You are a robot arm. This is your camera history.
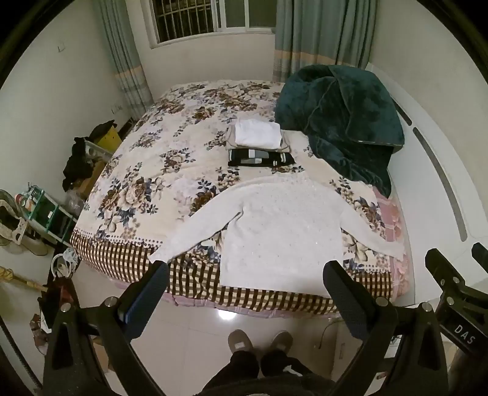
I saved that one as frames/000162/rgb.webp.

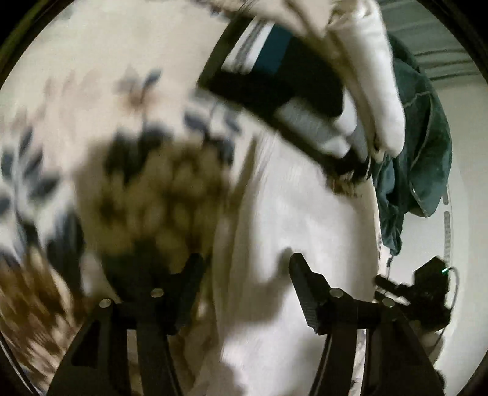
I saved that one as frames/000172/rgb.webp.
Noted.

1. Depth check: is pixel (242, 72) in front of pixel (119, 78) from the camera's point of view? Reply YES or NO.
NO.
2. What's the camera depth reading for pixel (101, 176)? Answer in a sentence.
Looking through the camera, pixel (101, 176) is about 8.2 cm away.
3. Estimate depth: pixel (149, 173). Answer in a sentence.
Pixel (149, 173) has a depth from the camera of 10.1 cm.
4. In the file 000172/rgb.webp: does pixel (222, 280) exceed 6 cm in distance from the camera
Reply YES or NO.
YES.
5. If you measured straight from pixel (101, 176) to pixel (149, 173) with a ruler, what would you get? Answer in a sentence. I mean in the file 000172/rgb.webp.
The Euclidean distance from pixel (101, 176) to pixel (149, 173) measures 3.0 cm.
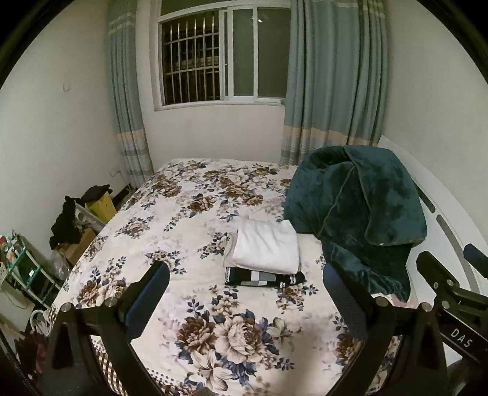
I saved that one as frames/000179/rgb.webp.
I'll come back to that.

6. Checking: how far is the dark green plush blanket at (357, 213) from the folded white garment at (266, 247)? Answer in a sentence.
A straight line from the dark green plush blanket at (357, 213) to the folded white garment at (266, 247) would be 53.4 cm long.
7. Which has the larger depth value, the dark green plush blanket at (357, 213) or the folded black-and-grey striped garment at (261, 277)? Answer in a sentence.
Comparing how far the dark green plush blanket at (357, 213) and the folded black-and-grey striped garment at (261, 277) are from the camera, the farther is the dark green plush blanket.
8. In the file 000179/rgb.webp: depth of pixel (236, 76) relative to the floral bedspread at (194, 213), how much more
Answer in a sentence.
Pixel (236, 76) sits deeper in the scene than the floral bedspread at (194, 213), by 39.3 cm.
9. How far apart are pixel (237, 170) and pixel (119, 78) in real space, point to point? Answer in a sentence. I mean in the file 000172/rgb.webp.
The Euclidean distance from pixel (237, 170) to pixel (119, 78) measures 11.5 cm.
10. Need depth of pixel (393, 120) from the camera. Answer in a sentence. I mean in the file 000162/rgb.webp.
Looking through the camera, pixel (393, 120) is about 75.5 cm away.
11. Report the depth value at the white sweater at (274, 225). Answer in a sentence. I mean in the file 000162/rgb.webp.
From where the picture was taken, the white sweater at (274, 225) is about 76.0 cm away.
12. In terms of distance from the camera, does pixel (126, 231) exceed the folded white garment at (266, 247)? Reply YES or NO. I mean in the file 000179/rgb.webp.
YES.
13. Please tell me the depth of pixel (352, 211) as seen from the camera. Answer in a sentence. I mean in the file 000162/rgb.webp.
Measured from the camera, pixel (352, 211) is 77.8 cm away.
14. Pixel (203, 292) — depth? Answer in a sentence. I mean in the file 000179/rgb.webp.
The image puts pixel (203, 292) at a depth of 70.2 cm.
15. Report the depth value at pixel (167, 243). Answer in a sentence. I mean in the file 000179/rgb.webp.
The image puts pixel (167, 243) at a depth of 89.4 cm.
